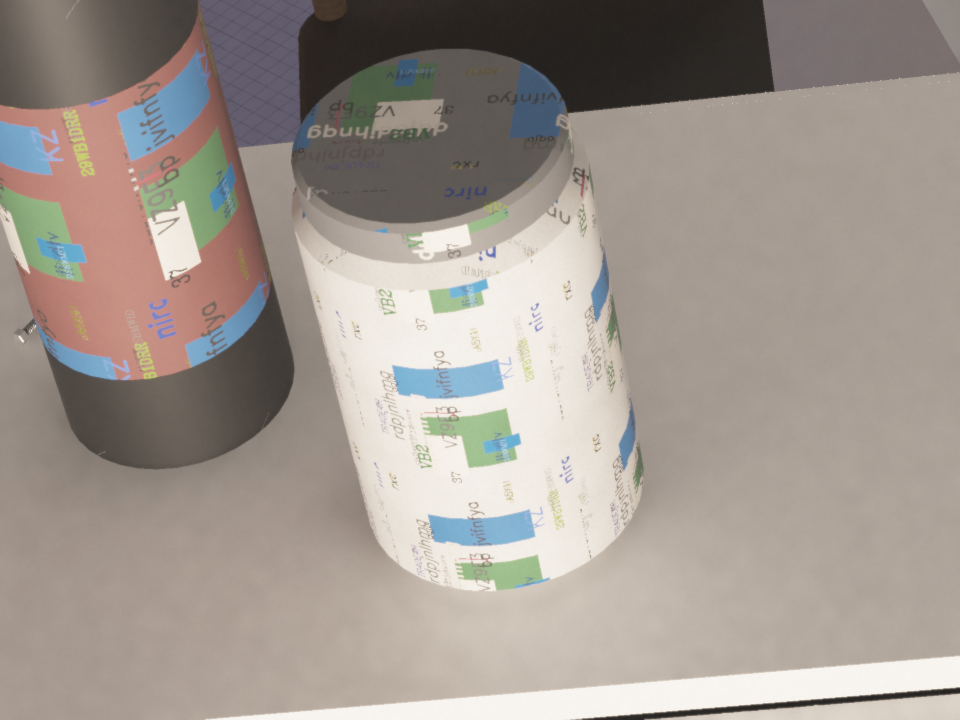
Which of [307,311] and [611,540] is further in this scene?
[307,311]

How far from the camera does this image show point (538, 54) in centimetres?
297.1

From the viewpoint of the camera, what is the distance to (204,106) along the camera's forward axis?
1.069m

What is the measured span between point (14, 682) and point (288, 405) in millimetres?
134

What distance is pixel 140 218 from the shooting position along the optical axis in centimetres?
107.0

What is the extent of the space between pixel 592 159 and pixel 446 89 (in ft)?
0.672

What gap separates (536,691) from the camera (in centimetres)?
104.9

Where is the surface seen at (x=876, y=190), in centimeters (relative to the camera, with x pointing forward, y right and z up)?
(118.3, 13.1, 5.6)

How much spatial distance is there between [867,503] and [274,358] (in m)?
0.197

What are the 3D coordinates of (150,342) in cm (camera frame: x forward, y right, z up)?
(110.3, -10.1, 0.5)

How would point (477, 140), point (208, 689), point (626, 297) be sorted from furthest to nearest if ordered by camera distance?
point (626, 297) → point (208, 689) → point (477, 140)

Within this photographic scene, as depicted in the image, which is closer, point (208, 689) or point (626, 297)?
point (208, 689)

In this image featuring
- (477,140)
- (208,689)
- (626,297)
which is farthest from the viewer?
(626,297)

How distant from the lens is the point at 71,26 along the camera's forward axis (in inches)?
40.13

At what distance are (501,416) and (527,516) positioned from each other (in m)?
0.042

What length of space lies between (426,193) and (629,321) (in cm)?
18.4

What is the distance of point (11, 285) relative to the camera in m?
1.217

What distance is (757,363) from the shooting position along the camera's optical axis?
1.133 m

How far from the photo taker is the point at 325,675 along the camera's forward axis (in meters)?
1.066

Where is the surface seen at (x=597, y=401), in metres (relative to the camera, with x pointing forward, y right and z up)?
(1.044, 0.034, -0.012)

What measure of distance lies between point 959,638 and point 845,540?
0.053 m

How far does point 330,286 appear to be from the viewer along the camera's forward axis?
1007mm
